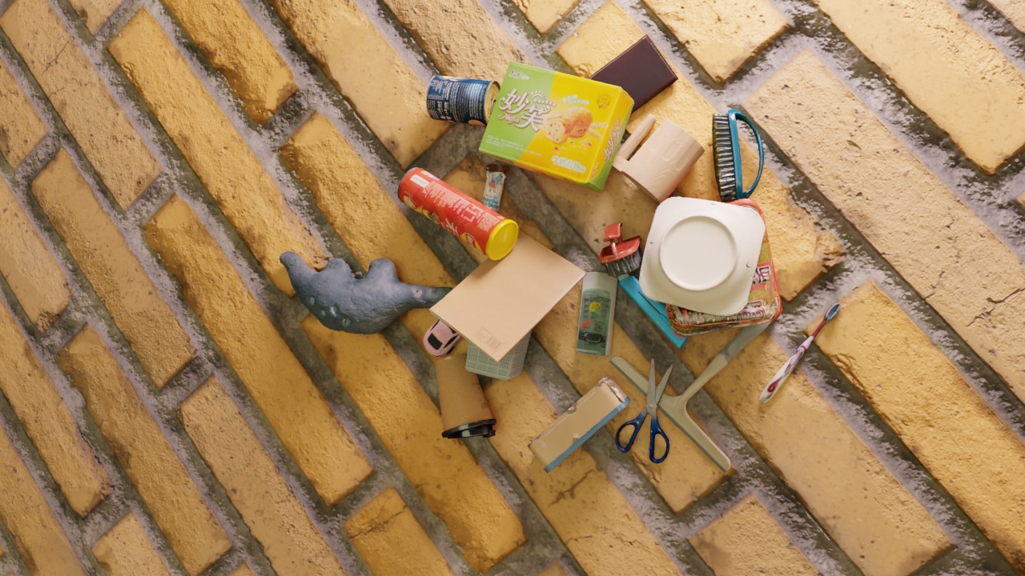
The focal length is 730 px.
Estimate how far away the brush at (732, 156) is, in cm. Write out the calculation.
Edges: (734, 109), (741, 199)
Actual size across the line of sight ~ 13.7 cm
Apparent size = sqrt((741 - 734)**2 + (199 - 109)**2) = 90 px
Distance = focal length * actual size / apparent size = 730 * 13.7 / 90 = 111.1 cm
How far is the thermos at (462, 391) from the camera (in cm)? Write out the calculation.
Edges: (461, 354), (470, 437)
Actual size across the line of sight ~ 14.1 cm
Apparent size = sqrt((470 - 461)**2 + (437 - 354)**2) = 83 px
Distance = focal length * actual size / apparent size = 730 * 14.1 / 83 = 124.0 cm
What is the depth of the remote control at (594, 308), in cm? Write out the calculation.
Edges: (601, 272), (592, 354)
Actual size across the line of sight ~ 13.4 cm
Apparent size = sqrt((601 - 592)**2 + (354 - 272)**2) = 82 px
Distance = focal length * actual size / apparent size = 730 * 13.4 / 82 = 119.3 cm
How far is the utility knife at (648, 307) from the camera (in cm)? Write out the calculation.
Edges: (622, 275), (684, 343)
Actual size across the line of sight ~ 14.7 cm
Apparent size = sqrt((684 - 622)**2 + (343 - 275)**2) = 92 px
Distance = focal length * actual size / apparent size = 730 * 14.7 / 92 = 116.6 cm
